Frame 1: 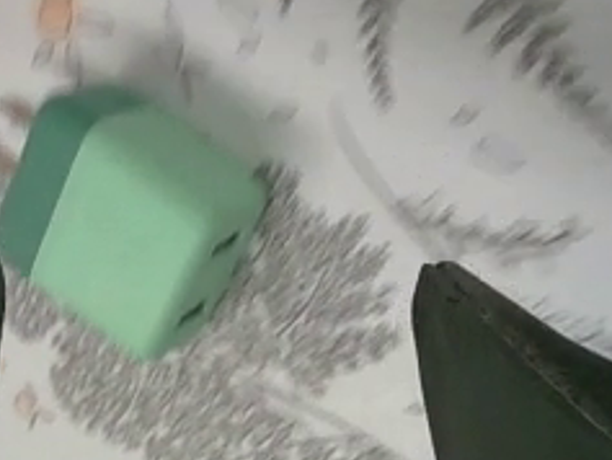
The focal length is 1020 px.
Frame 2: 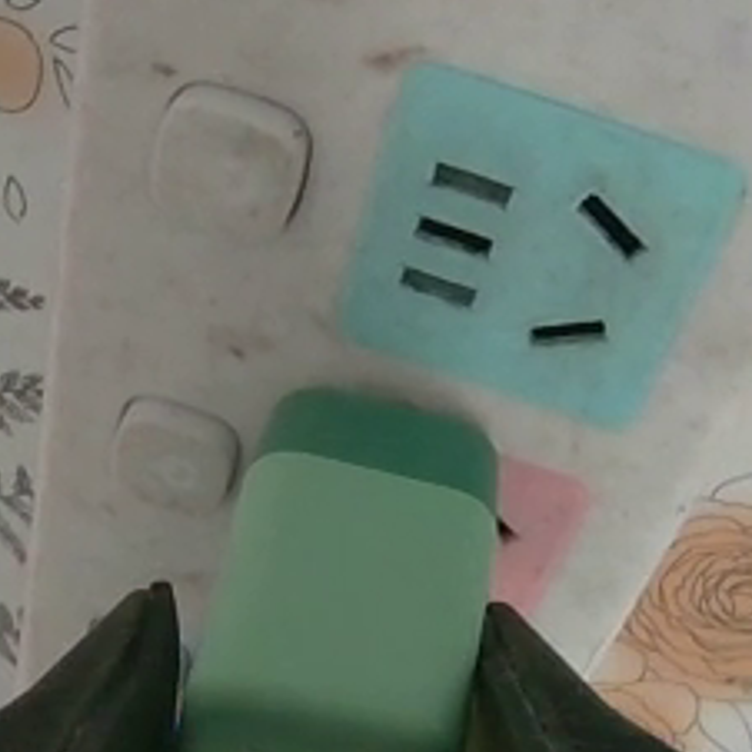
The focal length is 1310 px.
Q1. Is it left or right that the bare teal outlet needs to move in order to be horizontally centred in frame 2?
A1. left

